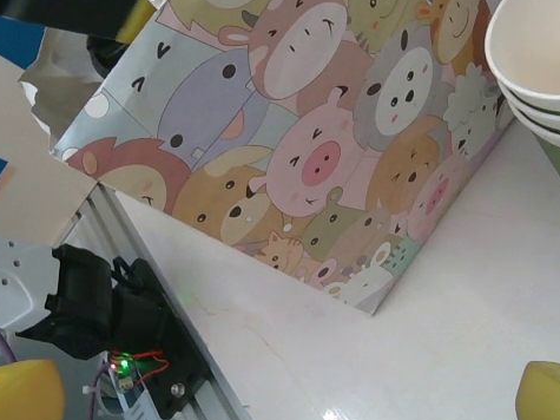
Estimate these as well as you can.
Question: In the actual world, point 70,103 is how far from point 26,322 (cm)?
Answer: Around 22.6 cm, point to point.

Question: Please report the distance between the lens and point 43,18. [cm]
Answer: Point 43,18 sits about 15.3 cm away.

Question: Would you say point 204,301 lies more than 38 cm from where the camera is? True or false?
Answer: true

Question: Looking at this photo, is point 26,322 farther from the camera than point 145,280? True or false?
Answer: false

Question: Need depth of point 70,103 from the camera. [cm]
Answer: Roughly 24.8 cm from the viewpoint.

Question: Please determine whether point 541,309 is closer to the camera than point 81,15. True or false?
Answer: false

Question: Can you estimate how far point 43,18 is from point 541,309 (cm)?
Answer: roughly 31.1 cm

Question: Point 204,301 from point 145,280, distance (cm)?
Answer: I get 10.2 cm.

